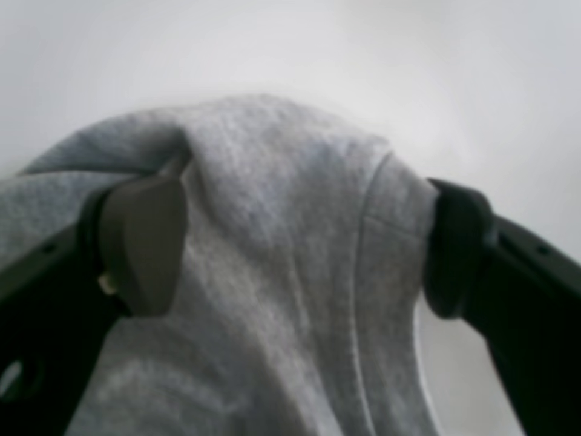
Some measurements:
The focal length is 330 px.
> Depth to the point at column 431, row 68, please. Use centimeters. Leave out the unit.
16.3
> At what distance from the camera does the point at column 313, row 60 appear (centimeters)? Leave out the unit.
16.8
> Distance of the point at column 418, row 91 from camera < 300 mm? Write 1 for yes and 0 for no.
1
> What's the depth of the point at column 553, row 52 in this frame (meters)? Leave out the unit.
0.159
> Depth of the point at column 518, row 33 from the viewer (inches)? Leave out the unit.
6.4
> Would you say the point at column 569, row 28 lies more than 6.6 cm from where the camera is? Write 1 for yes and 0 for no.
1
